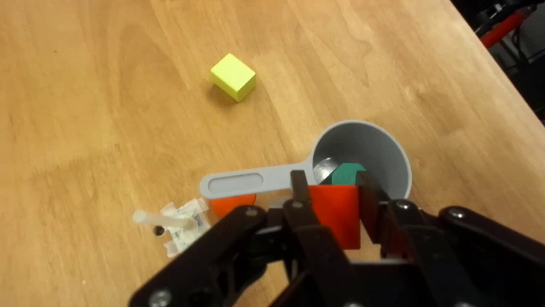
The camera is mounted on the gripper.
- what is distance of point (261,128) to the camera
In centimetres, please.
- 31.3 centimetres
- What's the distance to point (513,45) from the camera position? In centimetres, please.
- 75.7 centimetres
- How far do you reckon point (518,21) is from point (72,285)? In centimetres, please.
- 68.7 centimetres
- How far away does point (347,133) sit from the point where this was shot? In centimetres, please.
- 27.5 centimetres
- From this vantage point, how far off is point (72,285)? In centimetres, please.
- 24.0 centimetres
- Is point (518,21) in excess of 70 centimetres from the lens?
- nope
